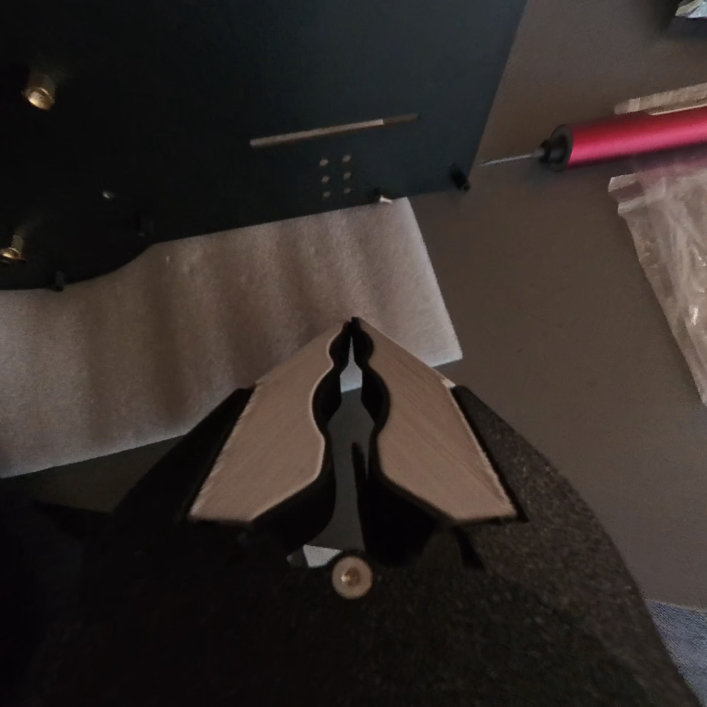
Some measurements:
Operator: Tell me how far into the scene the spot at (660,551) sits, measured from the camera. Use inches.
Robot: 5.4
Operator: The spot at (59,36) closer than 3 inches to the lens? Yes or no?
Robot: no
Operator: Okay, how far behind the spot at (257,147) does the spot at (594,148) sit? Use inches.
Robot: 1.0
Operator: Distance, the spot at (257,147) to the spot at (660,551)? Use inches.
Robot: 8.9
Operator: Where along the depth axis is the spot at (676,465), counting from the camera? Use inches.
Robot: 5.7
